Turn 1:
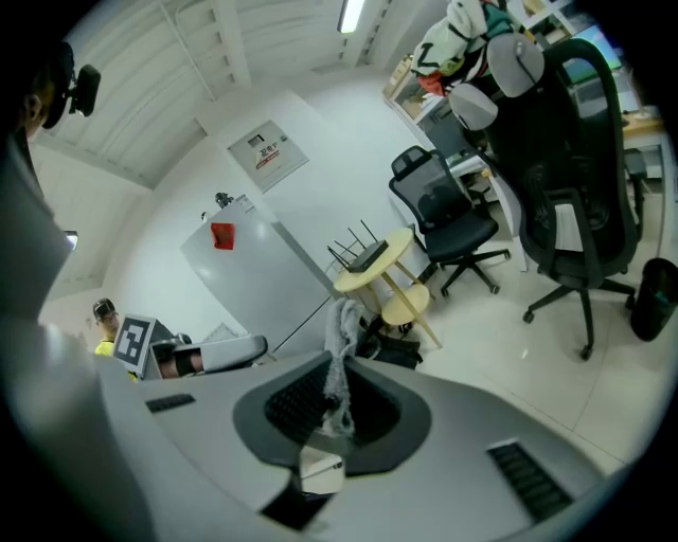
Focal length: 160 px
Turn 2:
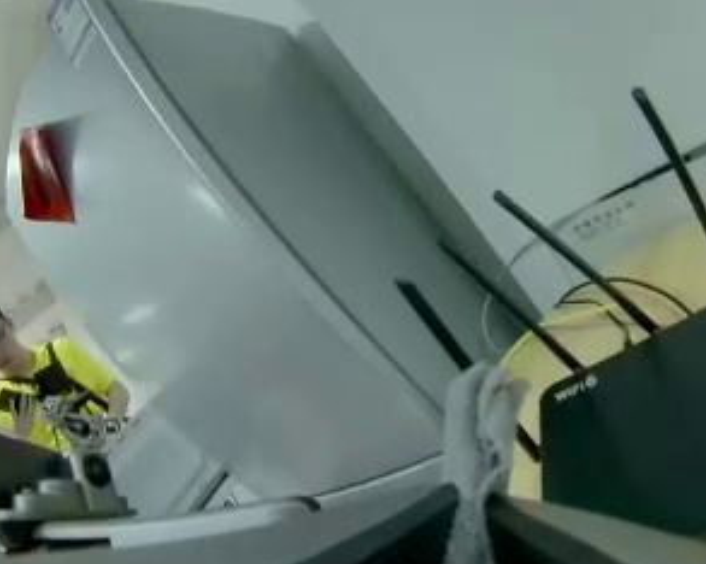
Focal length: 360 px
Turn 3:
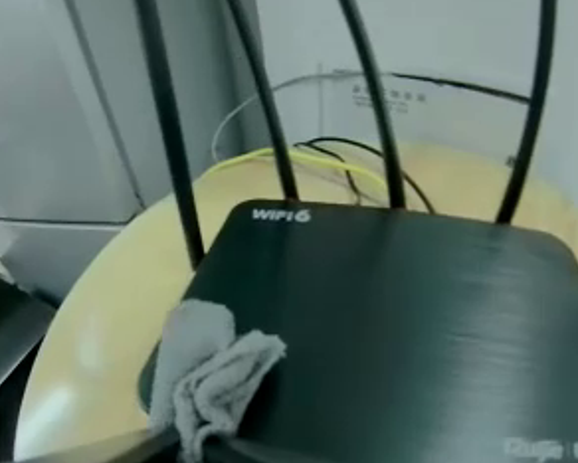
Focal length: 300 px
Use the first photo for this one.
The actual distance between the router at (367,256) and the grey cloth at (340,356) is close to 3 feet.
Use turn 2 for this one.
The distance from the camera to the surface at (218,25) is 2 feet.
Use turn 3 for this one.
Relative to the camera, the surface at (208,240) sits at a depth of 1 foot.
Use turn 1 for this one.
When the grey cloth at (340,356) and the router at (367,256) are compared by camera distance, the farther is the router.
